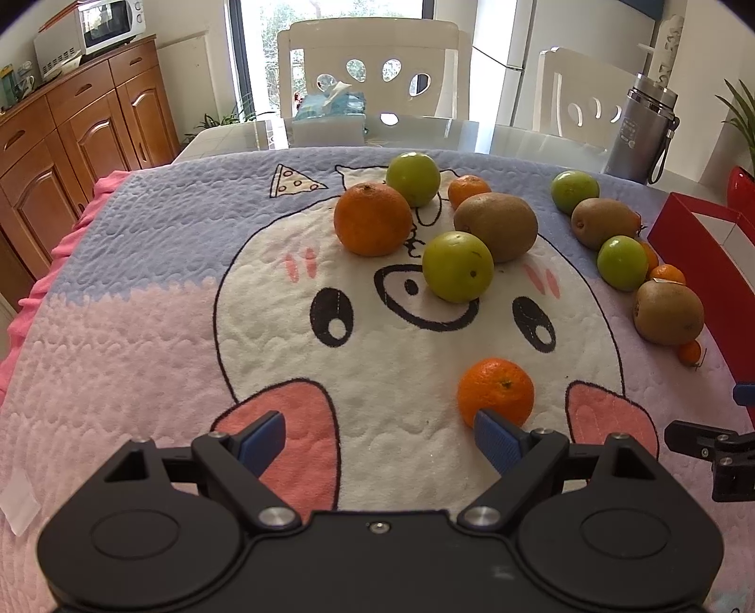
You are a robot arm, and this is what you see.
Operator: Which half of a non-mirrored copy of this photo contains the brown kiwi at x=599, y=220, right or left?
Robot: right
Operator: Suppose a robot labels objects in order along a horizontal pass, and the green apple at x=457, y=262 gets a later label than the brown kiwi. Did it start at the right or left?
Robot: right
